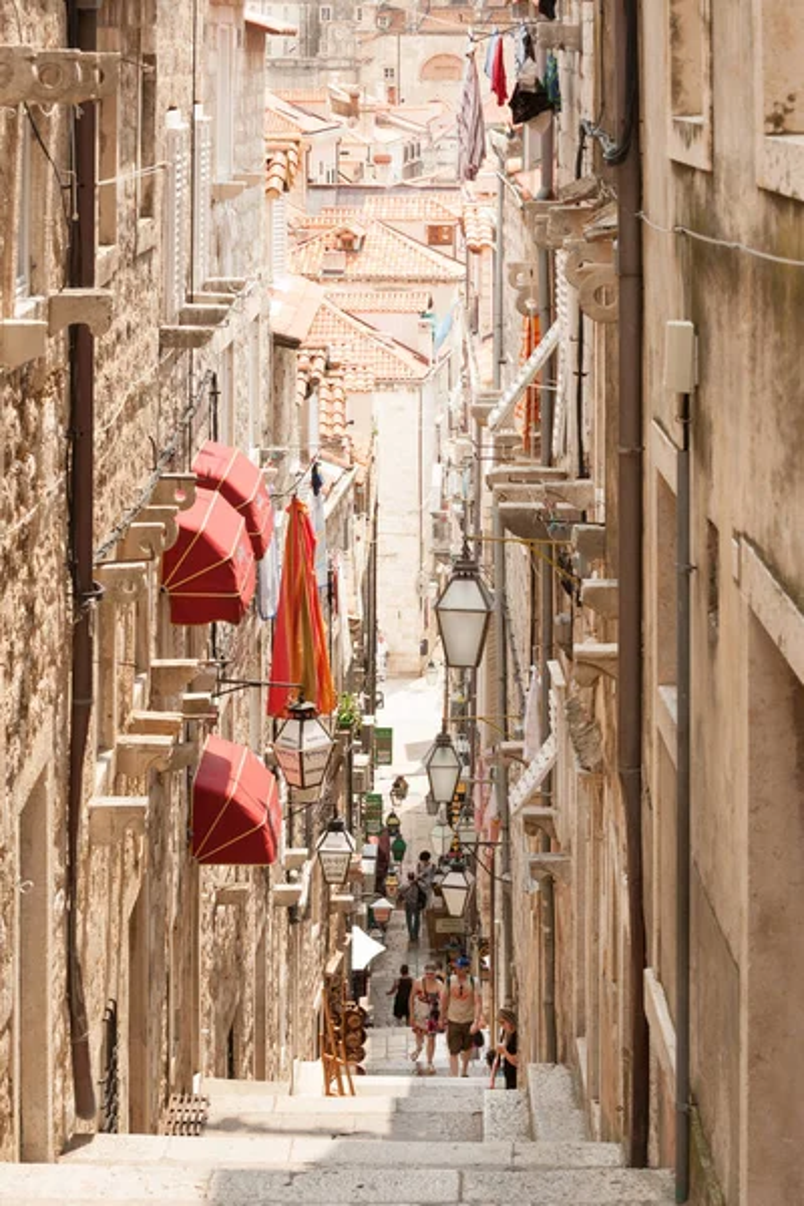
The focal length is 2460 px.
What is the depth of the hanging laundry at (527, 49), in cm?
1767.2
